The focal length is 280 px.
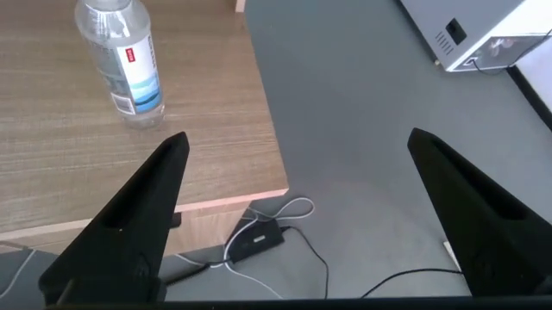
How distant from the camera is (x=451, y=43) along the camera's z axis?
5.566 feet

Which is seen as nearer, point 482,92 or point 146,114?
point 146,114

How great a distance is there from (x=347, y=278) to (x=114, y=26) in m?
1.163

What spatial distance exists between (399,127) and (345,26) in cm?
70.1

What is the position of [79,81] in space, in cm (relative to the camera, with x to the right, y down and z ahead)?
(-25.2, -9.3, 36.1)

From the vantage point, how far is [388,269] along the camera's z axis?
118.8cm

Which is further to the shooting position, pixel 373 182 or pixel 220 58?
pixel 373 182

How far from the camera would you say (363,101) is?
1.518 meters

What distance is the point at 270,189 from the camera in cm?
37.9

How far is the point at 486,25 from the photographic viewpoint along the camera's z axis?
1.514 m

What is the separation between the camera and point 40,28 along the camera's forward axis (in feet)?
1.222

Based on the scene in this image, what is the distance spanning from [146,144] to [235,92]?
5.92 inches

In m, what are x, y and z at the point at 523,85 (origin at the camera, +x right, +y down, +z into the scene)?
(1.717, -0.465, 1.904)

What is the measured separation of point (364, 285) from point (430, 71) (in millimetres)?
1382

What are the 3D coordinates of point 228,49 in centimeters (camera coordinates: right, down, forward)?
(-7.3, -17.0, 45.7)

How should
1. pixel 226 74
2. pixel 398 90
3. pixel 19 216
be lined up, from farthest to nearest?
pixel 398 90
pixel 226 74
pixel 19 216

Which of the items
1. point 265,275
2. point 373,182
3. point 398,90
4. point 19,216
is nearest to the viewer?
point 19,216

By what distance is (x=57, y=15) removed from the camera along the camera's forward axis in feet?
1.270

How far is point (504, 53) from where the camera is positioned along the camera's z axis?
5.791ft

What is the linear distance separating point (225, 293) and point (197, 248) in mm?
191

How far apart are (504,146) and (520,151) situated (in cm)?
12.7

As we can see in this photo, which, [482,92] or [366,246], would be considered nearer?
[366,246]

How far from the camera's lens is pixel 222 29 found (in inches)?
18.49
